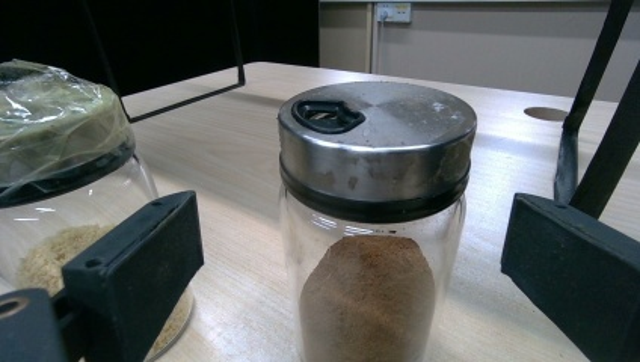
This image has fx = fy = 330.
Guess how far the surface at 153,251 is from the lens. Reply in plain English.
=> 6.8 cm or so.
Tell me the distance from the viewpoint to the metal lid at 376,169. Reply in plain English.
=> Roughly 7.4 cm from the viewpoint.
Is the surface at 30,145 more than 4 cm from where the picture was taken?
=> Yes
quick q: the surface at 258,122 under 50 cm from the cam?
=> Yes
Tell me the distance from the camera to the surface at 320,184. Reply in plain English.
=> It's 8.1 cm away.
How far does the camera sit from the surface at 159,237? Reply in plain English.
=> That's 7.0 cm.
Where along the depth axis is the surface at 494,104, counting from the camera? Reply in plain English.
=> I'd estimate 41.4 cm.
